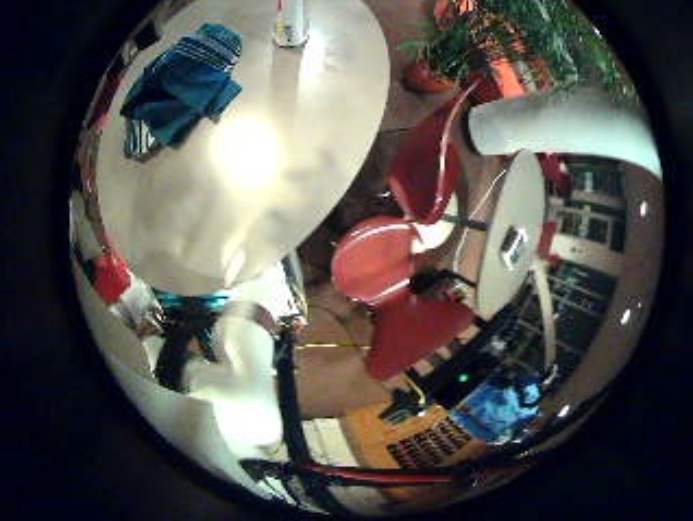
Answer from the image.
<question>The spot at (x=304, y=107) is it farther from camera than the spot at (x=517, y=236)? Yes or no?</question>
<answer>no</answer>
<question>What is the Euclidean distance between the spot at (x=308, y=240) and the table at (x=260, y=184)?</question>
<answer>32.3 inches</answer>
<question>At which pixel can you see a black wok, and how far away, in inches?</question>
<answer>can't see any black wok</answer>
